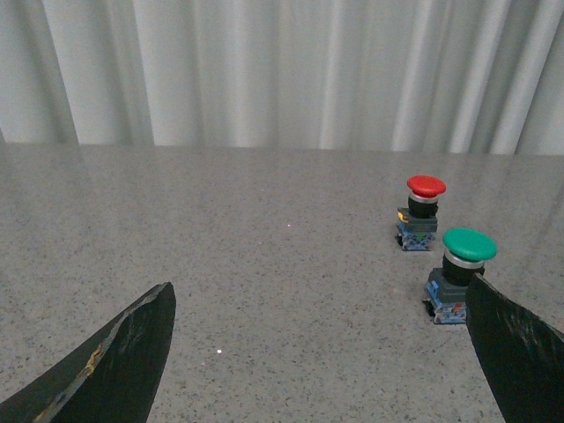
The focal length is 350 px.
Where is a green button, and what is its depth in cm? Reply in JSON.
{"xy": [469, 244], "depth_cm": 26.1}
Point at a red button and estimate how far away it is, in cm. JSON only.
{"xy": [427, 187], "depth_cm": 35.2}
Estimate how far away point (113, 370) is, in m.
0.07
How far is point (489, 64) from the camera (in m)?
0.61
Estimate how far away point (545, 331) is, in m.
0.08
